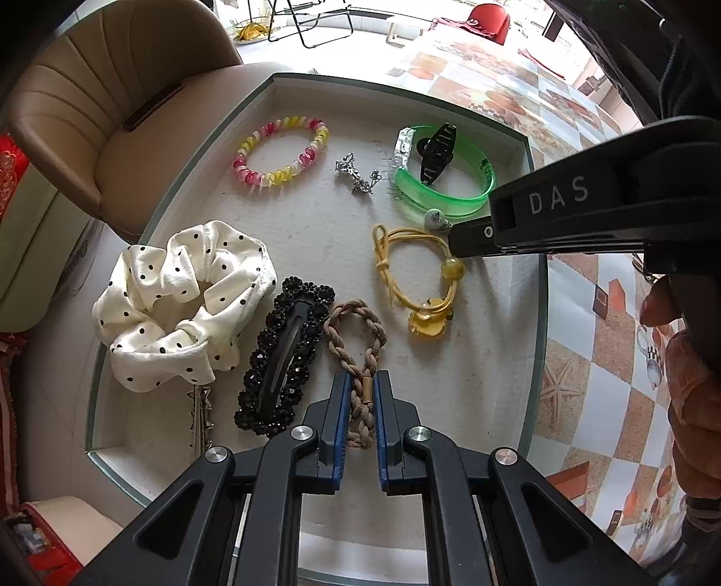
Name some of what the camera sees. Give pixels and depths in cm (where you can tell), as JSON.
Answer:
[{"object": "black beaded snap clip", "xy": [284, 356], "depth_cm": 12.4}, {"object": "braided brown hair tie", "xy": [356, 325]}, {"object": "dotted white scrunchie", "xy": [180, 289], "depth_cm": 10.5}, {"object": "yellow cord tie", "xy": [388, 271]}, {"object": "shallow grey tray", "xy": [280, 90], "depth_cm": 16.5}, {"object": "tan chair", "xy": [113, 113]}]

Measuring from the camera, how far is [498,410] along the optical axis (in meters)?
0.131

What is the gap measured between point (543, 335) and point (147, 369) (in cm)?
17.6

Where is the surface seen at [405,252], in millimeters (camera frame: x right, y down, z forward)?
(23, -31, 151)

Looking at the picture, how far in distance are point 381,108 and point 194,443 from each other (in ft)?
0.815

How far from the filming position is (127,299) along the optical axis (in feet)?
0.286

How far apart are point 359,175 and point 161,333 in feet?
0.463

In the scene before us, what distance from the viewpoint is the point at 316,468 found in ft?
0.224

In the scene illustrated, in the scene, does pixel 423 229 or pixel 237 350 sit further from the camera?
pixel 423 229

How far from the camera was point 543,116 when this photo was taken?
228 millimetres

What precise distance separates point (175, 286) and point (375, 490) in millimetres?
134

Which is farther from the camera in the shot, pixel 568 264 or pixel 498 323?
pixel 568 264

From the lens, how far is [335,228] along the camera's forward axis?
15.1cm

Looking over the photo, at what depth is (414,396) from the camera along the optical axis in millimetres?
131

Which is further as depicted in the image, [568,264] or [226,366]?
[568,264]

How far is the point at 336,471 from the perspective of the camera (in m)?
0.068

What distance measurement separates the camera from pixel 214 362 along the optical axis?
0.346 feet

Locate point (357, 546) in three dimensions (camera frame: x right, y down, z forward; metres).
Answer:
(-0.004, 0.124, 0.106)
